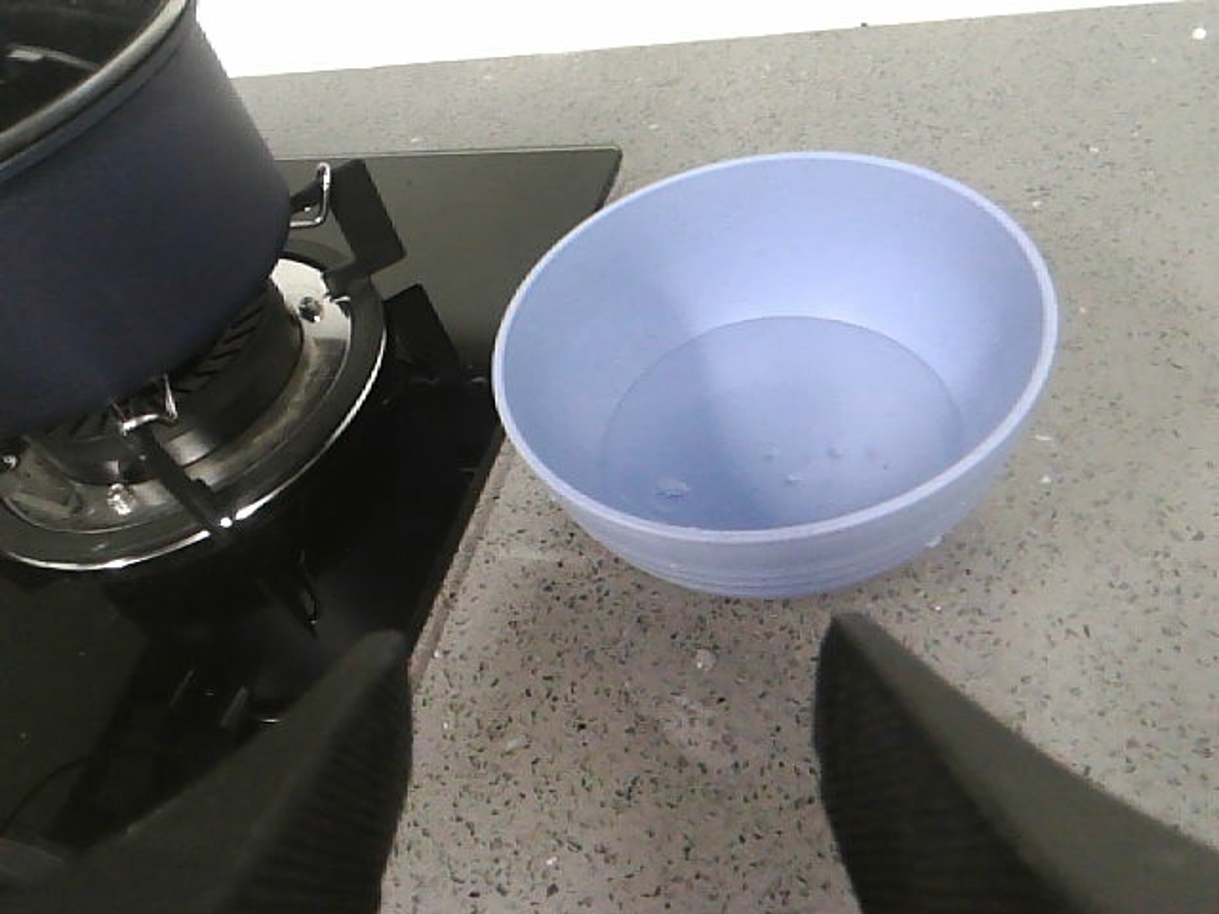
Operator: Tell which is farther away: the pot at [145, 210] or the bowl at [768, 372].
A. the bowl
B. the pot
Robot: A
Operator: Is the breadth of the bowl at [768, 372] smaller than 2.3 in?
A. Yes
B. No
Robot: B
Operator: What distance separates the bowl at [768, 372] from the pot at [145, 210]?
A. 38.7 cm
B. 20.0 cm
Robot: B
